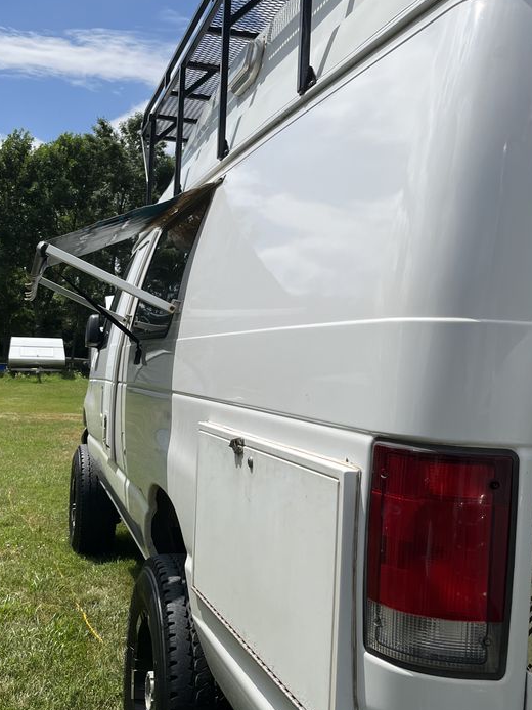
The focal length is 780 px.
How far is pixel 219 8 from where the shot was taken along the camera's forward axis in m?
3.19

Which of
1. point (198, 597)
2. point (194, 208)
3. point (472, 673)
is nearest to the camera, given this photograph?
point (472, 673)

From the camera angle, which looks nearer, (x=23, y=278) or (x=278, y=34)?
(x=278, y=34)

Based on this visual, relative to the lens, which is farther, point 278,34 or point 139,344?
point 139,344

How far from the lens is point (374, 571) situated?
154 cm

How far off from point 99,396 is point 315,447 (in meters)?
3.77

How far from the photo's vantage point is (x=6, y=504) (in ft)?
24.6

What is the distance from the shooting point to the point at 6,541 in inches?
243

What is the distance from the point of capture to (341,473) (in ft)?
5.24

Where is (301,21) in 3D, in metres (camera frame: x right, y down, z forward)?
(0.10, -0.98, 2.32)

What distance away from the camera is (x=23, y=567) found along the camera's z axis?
5483mm

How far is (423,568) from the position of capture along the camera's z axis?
1487 mm

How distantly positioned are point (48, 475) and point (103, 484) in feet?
13.2

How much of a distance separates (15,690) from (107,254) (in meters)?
22.1

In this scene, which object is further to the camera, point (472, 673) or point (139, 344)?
point (139, 344)

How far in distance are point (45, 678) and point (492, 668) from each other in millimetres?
2943

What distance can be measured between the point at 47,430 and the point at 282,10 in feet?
39.6

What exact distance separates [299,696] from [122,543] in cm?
479

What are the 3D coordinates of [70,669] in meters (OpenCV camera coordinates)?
(-1.00, 1.60, 3.89)

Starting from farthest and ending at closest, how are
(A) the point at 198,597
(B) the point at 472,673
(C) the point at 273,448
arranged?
(A) the point at 198,597 > (C) the point at 273,448 > (B) the point at 472,673

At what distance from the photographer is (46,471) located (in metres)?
9.39

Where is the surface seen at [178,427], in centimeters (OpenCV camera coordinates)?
(-34, 28, 301)

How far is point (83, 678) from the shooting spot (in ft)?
12.5
